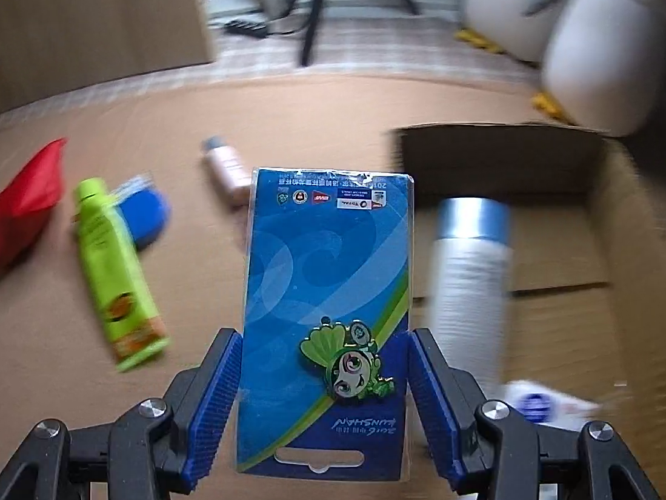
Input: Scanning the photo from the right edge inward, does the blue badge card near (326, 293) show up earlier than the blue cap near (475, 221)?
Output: No.
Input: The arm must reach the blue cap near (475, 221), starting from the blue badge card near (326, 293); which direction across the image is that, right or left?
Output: Right.
